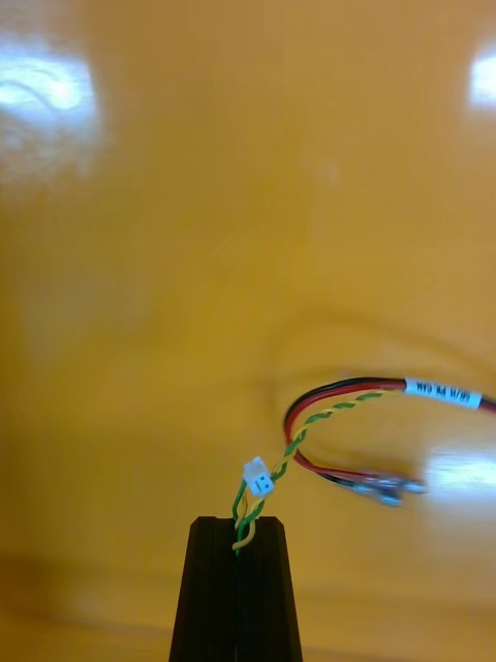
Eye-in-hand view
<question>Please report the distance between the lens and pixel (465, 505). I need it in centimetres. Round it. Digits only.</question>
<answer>15</answer>
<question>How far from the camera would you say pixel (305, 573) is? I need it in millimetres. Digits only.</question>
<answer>172</answer>
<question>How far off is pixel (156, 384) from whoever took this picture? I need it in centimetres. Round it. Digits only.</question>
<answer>15</answer>
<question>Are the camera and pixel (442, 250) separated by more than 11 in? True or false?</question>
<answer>false</answer>
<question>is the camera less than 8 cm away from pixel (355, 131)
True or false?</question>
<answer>false</answer>
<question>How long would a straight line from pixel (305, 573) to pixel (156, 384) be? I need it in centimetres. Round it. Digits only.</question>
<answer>10</answer>
